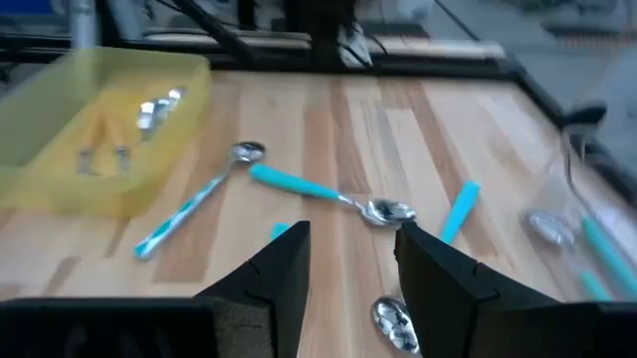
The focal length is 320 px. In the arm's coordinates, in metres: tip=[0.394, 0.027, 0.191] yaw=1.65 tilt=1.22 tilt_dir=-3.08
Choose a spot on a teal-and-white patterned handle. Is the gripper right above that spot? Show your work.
Teal-and-white patterned handle: pixel (144, 249)
Where the gripper would land: below the image
Error right in the image ≈ -0.169 m
Error up in the image ≈ 0.118 m
Image right, in the arm's axes = (cos(yaw), sin(yaw)) = (cos(1.65), sin(1.65)) = (-0.079, 0.997)
Image up, in the arm's axes = (-sin(yaw), cos(yaw)) = (-0.997, -0.079)
Move = error right * image right + error up * image up = -0.169 * (-0.079, 0.997) + 0.118 * (-0.997, -0.079) = (-0.104, -0.178) m
New position = tip + move = (0.394, 0.027) + (-0.104, -0.178) = (0.290, -0.151) m
Distance to move = sqrt((-0.104)^2 + (-0.178)^2) = 0.206 m
Lined up (within 0.02 m)? 0.206 >= 0.02, so no
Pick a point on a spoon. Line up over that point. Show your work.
Spoon: pixel (246, 150)
Where the gripper would land: below the image
Error right in the image ≈ -0.101 m
Error up in the image ≈ 0.271 m
Image right, in the arm's axes = (cos(yaw), sin(yaw)) = (cos(1.65), sin(1.65)) = (-0.079, 0.997)
Image up, in the arm's axes = (-sin(yaw), cos(yaw)) = (-0.997, -0.079)
Move = error right * image right + error up * image up = -0.101 * (-0.079, 0.997) + 0.271 * (-0.997, -0.079) = (-0.262, -0.122) m
New position = tip + move = (0.394, 0.027) + (-0.262, -0.122) = (0.132, -0.095) m
Distance to move = sqrt((-0.262)^2 + (-0.122)^2) = 0.289 m
Lined up before the move (within 0.02 m)? 0.289 >= 0.02, so no
